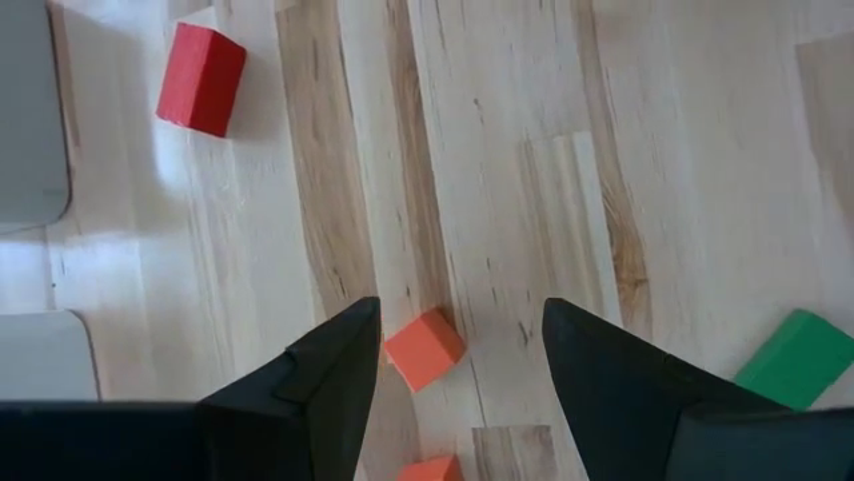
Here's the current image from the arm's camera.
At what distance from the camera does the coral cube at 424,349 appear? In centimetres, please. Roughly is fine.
~22 centimetres
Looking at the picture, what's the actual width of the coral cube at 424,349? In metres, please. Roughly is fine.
~0.04 metres
